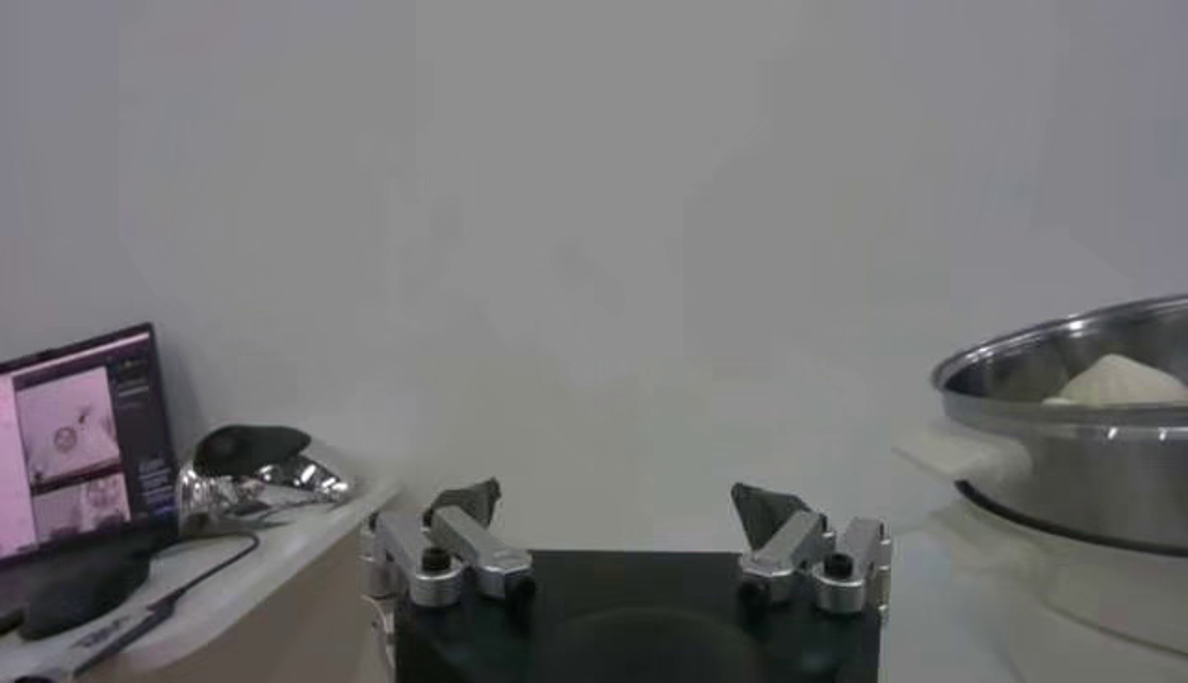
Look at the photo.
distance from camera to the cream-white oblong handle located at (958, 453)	14.0 in
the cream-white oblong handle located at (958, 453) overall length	2.8 in
